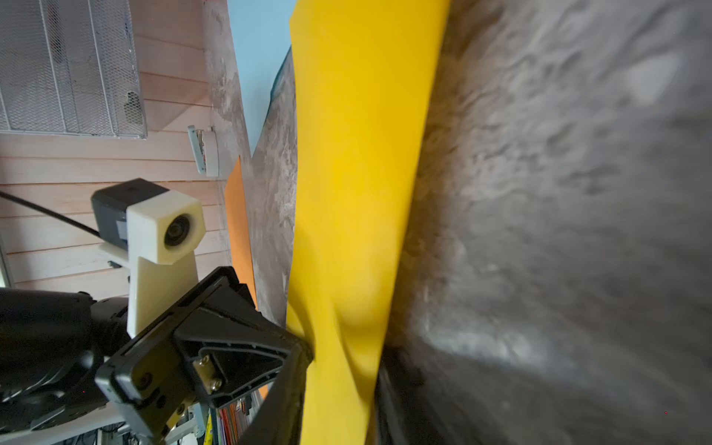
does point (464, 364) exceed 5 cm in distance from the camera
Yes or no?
yes

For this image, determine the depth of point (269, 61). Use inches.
Approximately 6.9 in.

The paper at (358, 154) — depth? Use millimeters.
Somewhere near 84 mm.

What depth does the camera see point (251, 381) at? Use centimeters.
15.6 cm or so.

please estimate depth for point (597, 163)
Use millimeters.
Roughly 41 mm from the viewpoint.

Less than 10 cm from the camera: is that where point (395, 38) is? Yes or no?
yes

